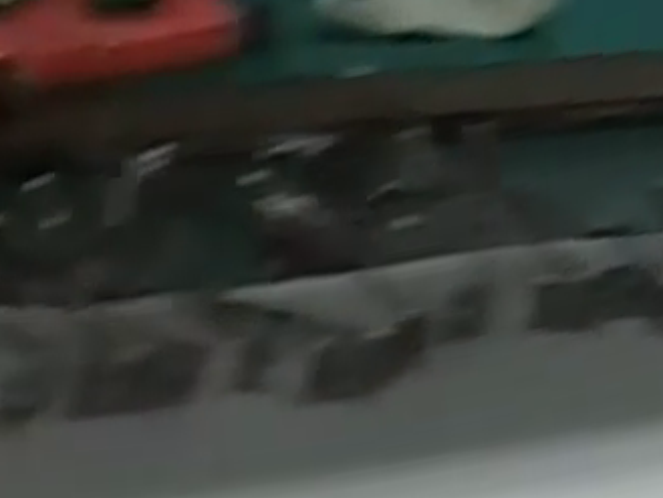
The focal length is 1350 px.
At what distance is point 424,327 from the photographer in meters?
0.612

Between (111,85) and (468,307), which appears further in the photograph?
(111,85)

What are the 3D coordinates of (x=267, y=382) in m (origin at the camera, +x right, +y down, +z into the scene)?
(-0.028, 0.057, 0.581)

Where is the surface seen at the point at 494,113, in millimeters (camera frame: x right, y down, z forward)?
(91, -75, 771)

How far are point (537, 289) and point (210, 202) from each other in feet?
0.578

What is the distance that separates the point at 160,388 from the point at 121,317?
43 mm

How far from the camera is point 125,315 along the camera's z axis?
0.597 metres

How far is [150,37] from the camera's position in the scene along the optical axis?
76.6 cm

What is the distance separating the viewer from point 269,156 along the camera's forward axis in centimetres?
73.2

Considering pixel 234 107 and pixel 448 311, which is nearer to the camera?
pixel 448 311

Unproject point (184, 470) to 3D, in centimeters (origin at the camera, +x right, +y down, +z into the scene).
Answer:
(-6.2, 9.3, 56.5)

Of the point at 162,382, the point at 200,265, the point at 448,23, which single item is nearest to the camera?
the point at 162,382

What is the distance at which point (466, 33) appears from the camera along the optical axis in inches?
33.01

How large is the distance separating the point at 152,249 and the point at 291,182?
0.089 meters

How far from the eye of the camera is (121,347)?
23.02 inches

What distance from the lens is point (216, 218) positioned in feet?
2.277

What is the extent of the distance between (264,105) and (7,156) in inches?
5.70

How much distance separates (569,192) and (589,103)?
2.66 inches

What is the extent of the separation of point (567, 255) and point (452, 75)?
0.594 feet

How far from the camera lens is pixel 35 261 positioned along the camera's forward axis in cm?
64.9

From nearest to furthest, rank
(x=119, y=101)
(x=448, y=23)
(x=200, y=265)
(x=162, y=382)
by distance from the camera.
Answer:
(x=162, y=382), (x=200, y=265), (x=119, y=101), (x=448, y=23)

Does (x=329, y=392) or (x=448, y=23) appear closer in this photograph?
(x=329, y=392)

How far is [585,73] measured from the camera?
0.821 metres
